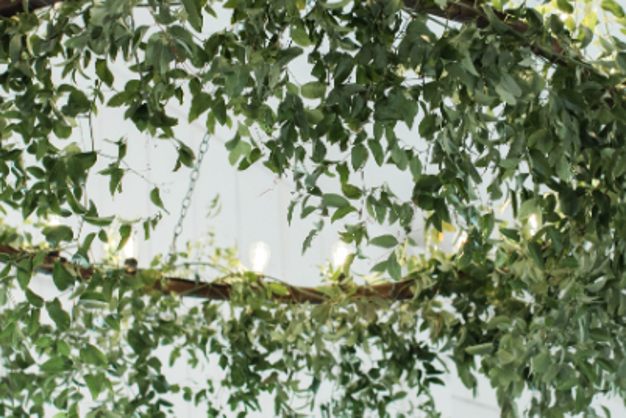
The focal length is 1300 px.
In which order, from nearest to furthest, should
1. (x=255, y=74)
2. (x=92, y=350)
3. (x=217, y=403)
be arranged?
(x=255, y=74), (x=92, y=350), (x=217, y=403)

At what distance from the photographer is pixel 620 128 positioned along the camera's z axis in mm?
1783

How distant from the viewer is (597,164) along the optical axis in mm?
1829

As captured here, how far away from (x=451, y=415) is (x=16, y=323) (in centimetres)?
286

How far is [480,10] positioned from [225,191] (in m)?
2.95

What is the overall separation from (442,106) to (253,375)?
1.08 metres

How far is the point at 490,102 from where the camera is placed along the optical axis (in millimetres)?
1626

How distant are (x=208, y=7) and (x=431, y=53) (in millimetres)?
293

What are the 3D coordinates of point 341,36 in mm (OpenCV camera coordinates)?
(35, -219, 1653)

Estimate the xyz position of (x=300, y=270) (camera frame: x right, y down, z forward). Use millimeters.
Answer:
(-46, 224, 4712)

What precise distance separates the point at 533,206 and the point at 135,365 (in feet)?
3.23

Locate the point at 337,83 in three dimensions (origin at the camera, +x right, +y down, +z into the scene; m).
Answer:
(0.03, -0.16, 1.70)

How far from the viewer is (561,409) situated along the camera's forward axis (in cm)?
204

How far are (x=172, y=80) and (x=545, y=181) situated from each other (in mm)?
525

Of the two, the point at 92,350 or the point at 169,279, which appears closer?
the point at 92,350

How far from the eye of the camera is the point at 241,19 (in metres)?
1.65

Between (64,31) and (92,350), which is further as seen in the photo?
(92,350)

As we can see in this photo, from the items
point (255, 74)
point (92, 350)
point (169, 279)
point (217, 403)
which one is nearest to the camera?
point (255, 74)

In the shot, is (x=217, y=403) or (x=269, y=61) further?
(x=217, y=403)

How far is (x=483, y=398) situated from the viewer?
487 centimetres

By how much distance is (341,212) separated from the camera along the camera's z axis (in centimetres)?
177

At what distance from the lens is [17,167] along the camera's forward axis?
1843 mm

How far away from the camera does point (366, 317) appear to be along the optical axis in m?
2.55
